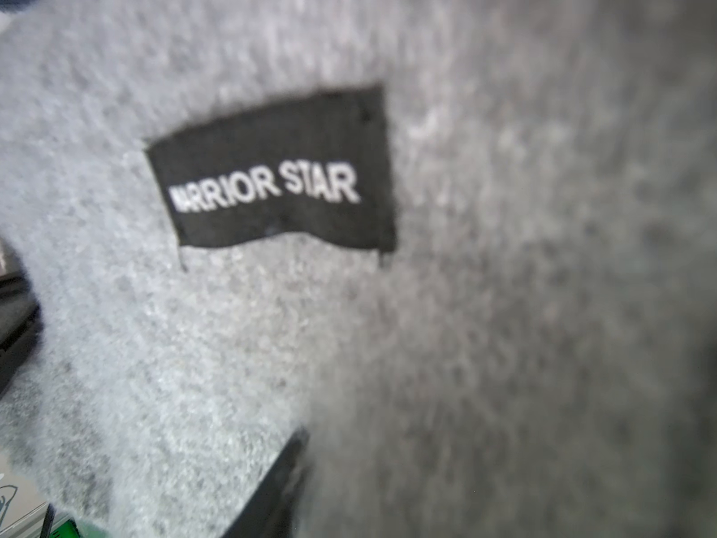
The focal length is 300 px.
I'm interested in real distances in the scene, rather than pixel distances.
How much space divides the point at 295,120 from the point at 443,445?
8.0cm

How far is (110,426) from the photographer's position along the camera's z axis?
0.143 m

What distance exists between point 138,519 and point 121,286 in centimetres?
10.8

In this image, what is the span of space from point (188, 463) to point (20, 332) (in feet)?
0.322

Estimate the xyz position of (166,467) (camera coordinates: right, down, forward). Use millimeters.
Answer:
(-79, 76, 129)

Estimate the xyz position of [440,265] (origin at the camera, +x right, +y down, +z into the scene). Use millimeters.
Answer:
(19, -1, 68)

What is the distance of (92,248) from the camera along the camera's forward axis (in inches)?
4.40

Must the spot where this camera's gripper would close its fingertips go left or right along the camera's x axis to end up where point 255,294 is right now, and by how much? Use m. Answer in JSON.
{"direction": "left", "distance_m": 0.035}

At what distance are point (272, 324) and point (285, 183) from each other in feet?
0.136

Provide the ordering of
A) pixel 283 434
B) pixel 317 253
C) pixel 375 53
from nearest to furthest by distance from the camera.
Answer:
pixel 375 53 → pixel 317 253 → pixel 283 434

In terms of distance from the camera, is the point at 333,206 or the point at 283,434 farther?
the point at 283,434

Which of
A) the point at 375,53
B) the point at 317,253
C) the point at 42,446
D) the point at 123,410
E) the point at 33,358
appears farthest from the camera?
the point at 42,446

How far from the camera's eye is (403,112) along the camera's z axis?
0.057 m

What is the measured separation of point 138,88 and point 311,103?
0.053 m

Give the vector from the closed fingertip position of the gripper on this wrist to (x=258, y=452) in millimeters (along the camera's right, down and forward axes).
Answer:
(-39, 9, 10)

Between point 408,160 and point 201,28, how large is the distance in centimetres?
5.3

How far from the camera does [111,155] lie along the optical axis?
0.306ft

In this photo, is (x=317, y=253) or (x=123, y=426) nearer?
(x=317, y=253)

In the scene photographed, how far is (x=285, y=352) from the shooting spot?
0.093 meters

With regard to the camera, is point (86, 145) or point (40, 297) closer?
point (86, 145)

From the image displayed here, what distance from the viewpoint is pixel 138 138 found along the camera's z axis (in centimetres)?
8.6

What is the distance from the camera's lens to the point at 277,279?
0.085 metres

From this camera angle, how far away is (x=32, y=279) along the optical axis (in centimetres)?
13.9

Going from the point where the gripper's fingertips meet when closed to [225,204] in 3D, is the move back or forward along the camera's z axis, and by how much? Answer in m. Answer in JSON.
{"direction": "back", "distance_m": 0.018}

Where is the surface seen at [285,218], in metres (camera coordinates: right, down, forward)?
(-0.018, -0.012, 0.076)

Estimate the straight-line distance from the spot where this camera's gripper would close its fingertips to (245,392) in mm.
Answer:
45

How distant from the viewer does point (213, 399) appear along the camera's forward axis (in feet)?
0.359
